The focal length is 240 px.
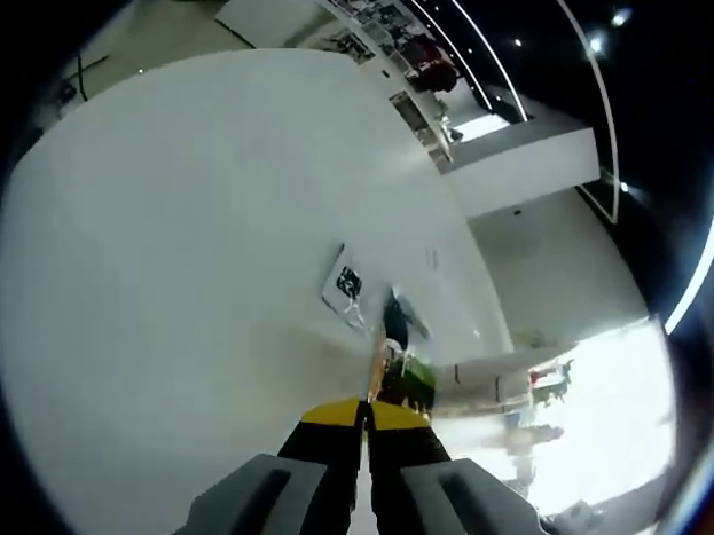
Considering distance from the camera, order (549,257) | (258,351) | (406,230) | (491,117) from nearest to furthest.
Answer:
(258,351) < (406,230) < (549,257) < (491,117)

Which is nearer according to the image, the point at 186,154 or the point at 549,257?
the point at 186,154

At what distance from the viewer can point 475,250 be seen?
94.6 centimetres

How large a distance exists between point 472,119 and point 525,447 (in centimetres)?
653.6

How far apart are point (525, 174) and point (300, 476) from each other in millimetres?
2833

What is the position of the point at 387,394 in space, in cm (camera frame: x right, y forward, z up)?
(2.6, 18.7, -10.9)

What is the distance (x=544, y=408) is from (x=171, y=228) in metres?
1.29

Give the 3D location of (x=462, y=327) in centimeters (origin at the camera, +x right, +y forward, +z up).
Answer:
(20.5, 43.0, -11.3)

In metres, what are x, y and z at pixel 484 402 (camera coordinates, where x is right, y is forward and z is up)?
(0.139, 0.209, -0.145)

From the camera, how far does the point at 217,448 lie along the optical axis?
8.0 centimetres

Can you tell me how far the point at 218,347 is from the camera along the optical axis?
105mm

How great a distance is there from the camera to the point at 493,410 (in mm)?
230

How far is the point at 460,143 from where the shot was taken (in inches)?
98.24

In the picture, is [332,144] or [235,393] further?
[332,144]

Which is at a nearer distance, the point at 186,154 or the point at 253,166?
the point at 186,154

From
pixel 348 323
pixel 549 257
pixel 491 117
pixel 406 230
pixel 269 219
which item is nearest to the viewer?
pixel 269 219

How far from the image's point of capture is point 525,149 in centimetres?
179.2

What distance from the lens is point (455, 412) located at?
0.857 ft

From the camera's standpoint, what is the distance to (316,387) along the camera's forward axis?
143 millimetres

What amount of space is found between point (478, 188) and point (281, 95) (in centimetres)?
258.5

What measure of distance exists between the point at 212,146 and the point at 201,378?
0.15m

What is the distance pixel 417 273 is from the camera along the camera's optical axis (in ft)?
1.09

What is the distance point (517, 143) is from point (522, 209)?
1227 mm
